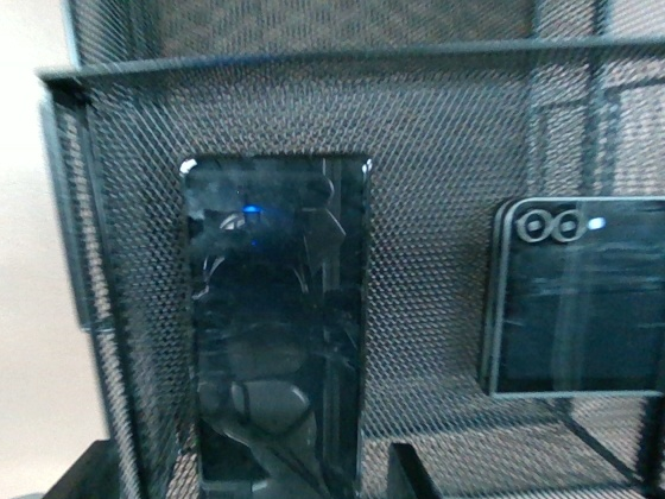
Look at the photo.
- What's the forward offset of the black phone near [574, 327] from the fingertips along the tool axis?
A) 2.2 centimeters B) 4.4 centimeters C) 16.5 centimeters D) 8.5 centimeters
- A
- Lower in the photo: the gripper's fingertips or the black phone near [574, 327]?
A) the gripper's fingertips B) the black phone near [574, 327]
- A
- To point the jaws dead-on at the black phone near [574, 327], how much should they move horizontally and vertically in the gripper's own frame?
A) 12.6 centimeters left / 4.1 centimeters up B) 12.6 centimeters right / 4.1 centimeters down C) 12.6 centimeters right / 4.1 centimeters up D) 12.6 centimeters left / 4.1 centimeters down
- C
